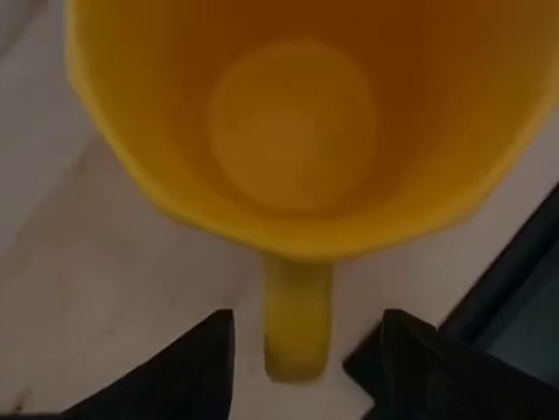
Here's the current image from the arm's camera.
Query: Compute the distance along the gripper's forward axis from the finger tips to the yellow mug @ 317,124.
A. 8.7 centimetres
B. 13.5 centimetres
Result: A
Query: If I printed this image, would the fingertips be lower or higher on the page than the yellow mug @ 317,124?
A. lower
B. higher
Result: A
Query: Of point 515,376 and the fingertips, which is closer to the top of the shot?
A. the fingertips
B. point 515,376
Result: A
